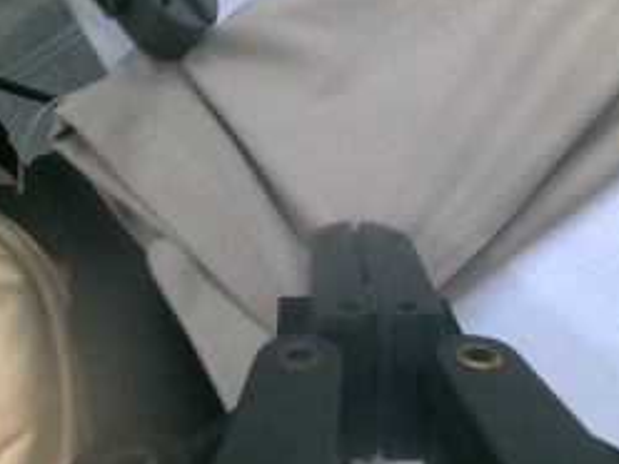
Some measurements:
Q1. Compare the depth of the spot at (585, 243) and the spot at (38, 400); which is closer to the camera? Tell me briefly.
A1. Pretty sure it's the spot at (585, 243).

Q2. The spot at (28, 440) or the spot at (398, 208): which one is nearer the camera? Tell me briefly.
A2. The spot at (398, 208) is nearer.

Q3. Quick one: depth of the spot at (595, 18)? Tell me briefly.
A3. It's 6.2 inches away.

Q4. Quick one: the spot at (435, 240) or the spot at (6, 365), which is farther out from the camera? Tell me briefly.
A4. My answer is the spot at (6, 365).

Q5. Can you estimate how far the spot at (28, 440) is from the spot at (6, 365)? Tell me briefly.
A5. Straight line: 1.3 inches.

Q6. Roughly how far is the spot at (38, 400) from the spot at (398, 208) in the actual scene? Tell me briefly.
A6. Straight line: 6.9 inches.

